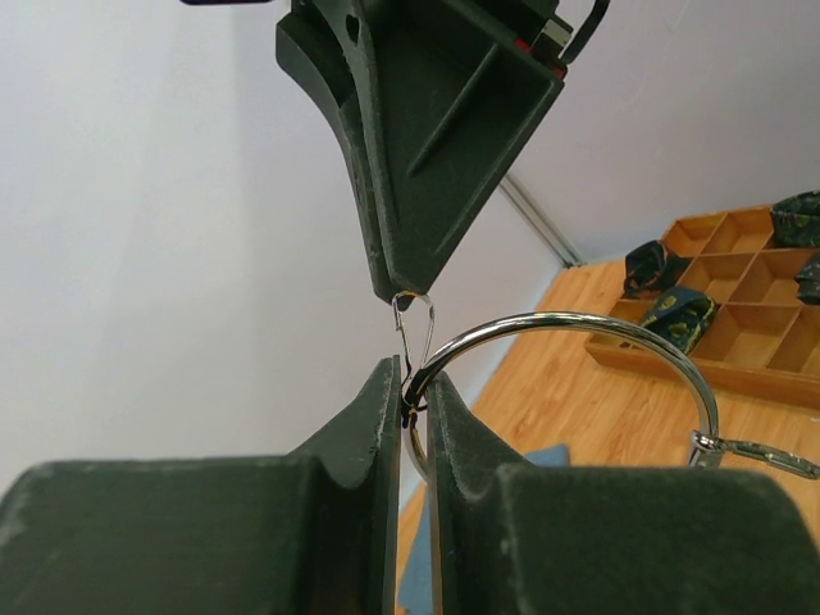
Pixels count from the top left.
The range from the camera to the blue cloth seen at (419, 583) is 6.8cm.
